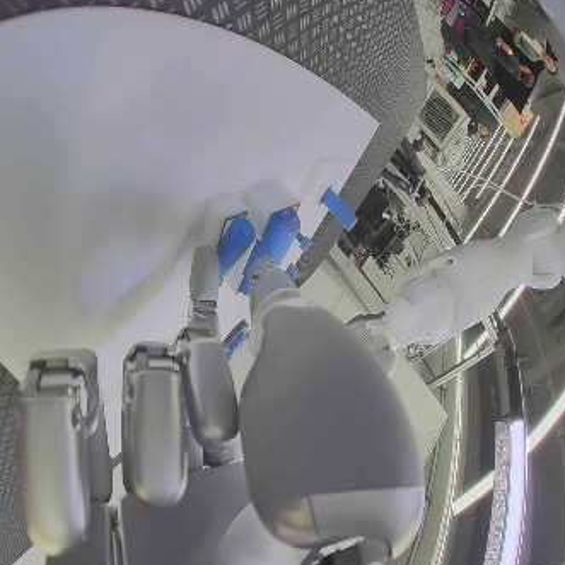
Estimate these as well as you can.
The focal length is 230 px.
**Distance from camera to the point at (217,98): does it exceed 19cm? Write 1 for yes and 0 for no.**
0

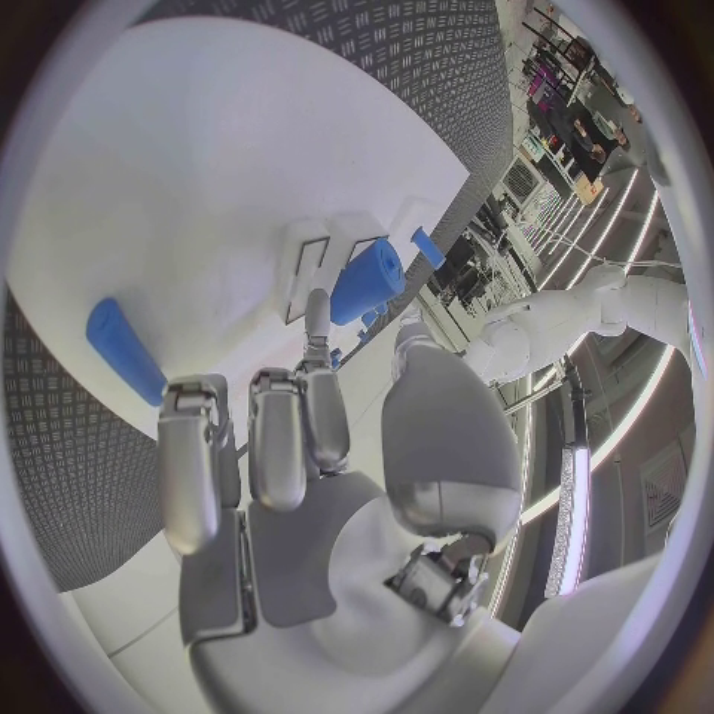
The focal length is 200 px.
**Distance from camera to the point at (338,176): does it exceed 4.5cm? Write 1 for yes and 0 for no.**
1

